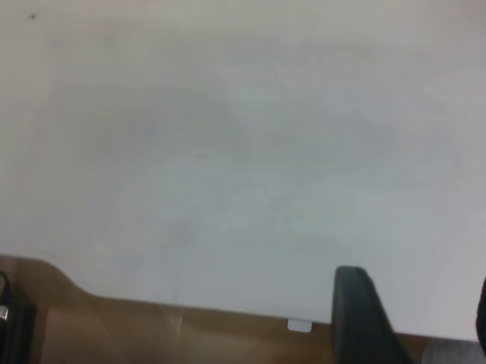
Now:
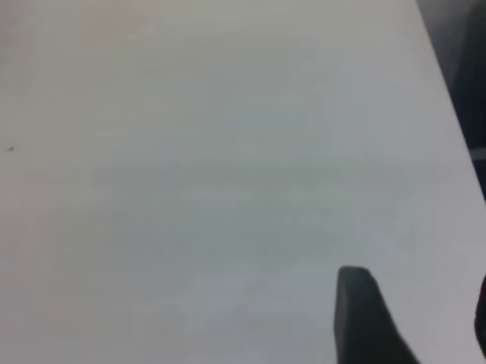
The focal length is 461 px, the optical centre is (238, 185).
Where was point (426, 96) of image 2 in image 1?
out of view
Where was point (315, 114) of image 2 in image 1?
[378, 19]
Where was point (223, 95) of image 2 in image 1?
out of view
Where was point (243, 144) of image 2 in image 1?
[290, 46]
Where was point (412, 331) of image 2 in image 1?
[442, 271]
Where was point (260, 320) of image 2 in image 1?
[286, 240]
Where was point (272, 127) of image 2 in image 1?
[327, 28]
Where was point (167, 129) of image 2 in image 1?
[207, 17]
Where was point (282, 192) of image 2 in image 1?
[326, 108]
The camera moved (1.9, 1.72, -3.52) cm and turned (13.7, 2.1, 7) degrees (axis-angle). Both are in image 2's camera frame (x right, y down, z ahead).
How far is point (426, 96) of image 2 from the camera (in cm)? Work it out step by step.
Match in image 1: out of view, so can't triangulate
Estimated depth ≈ 55.9 cm
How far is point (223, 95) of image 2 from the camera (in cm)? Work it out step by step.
Match in image 1: out of view, so can't triangulate
Estimated depth ≈ 56.4 cm
